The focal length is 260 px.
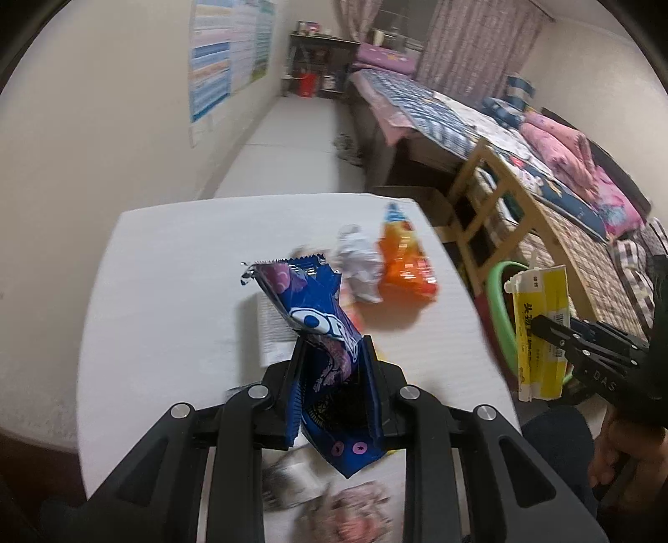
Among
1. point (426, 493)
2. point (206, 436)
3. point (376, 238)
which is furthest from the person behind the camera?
point (376, 238)

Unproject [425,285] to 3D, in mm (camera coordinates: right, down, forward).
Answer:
(105, 5, 288)

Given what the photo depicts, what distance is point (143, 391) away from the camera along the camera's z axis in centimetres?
19.4

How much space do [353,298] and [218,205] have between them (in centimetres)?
25.6

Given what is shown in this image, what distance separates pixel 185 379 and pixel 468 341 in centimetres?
34.5

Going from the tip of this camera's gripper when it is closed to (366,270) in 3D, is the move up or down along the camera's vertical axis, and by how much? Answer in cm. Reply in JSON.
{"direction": "up", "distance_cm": 4.7}

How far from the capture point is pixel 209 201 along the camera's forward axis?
364 mm

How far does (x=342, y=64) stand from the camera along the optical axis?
2017mm

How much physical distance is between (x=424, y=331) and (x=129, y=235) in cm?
44.7

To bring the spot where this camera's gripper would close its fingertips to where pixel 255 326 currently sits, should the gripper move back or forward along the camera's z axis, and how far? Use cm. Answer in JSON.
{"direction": "forward", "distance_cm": 13.7}

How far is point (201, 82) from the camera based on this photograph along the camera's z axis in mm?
615

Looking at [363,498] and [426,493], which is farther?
[363,498]

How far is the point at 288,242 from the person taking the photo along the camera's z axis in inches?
13.57

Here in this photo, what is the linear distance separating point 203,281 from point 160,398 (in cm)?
14.8

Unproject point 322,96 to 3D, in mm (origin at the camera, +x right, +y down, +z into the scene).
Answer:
(-136, -1971, 2224)

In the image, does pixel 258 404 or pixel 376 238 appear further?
pixel 376 238

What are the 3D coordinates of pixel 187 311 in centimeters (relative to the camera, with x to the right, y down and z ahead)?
(-16.8, 3.4, 25.7)

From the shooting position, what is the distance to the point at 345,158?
4.532ft

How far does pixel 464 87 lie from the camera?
2.122 metres

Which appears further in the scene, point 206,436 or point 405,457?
point 405,457

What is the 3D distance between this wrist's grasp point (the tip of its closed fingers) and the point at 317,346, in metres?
0.034

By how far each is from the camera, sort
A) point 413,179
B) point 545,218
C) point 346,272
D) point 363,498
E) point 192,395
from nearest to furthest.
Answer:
point 363,498 → point 192,395 → point 346,272 → point 545,218 → point 413,179

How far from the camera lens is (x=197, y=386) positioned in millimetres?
216

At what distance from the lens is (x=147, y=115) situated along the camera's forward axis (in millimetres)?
416

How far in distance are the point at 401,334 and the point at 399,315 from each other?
0.086ft

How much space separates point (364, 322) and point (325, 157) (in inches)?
52.83

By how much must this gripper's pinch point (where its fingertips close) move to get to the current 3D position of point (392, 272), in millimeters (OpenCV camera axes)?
(62, -44, 142)
